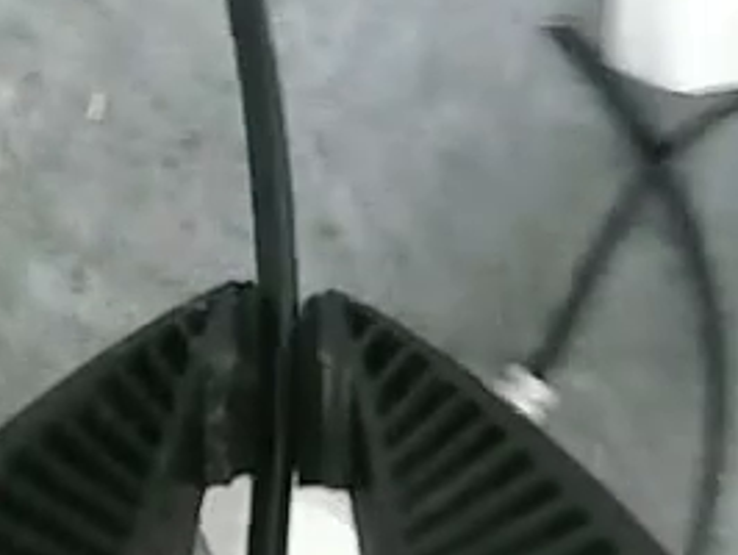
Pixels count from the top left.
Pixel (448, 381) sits 0.114 meters from the camera.
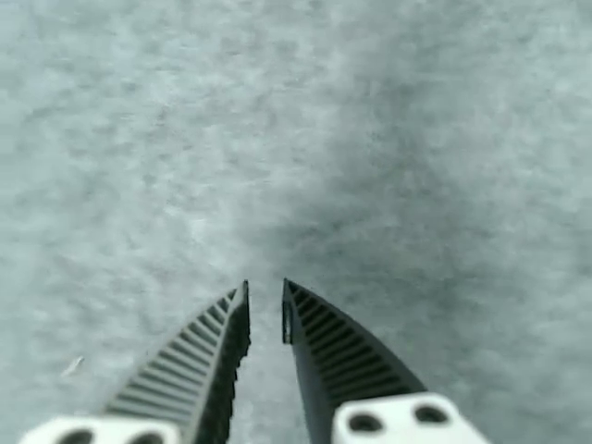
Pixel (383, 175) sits 0.170 meters from the camera.
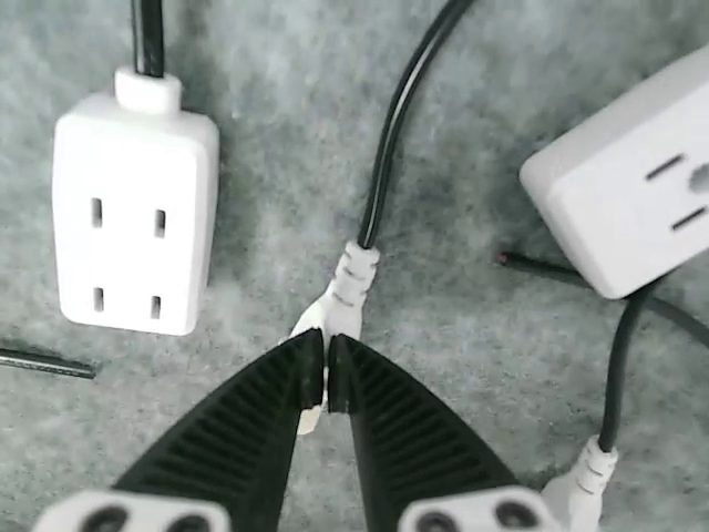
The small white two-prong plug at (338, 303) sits 0.129 meters from the camera.
